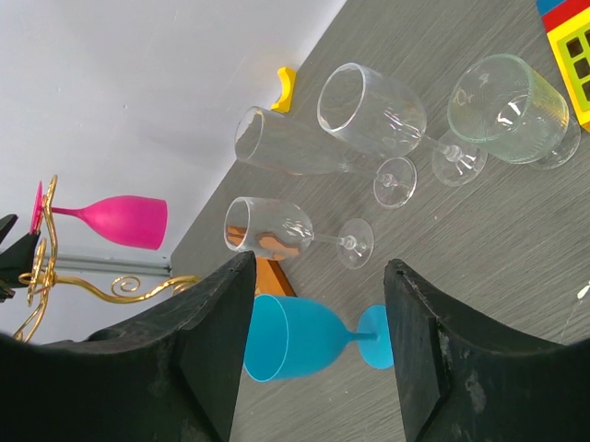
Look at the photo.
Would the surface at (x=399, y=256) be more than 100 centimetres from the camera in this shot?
Nope.
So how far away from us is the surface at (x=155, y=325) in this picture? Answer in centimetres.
About 8.5 centimetres.
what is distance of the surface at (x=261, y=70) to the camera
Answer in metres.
About 0.742 metres.
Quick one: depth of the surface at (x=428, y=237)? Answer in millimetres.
About 440 millimetres.
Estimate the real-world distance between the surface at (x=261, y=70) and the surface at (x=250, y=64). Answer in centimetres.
About 2.4 centimetres.
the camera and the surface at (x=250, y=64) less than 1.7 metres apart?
Yep.
